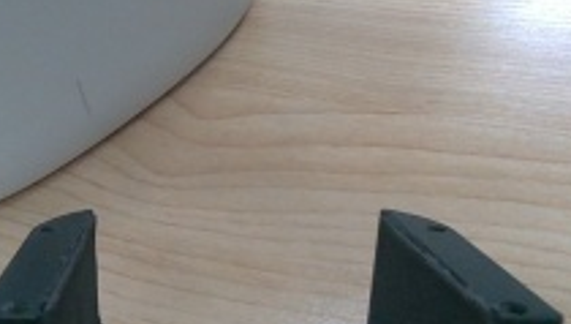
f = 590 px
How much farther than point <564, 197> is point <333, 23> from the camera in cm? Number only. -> 5.5
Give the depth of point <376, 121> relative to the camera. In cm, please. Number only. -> 18.3
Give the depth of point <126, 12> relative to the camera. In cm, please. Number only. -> 16.5
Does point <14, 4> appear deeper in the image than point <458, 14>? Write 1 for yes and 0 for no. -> 0
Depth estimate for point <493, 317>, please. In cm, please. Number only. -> 7.2
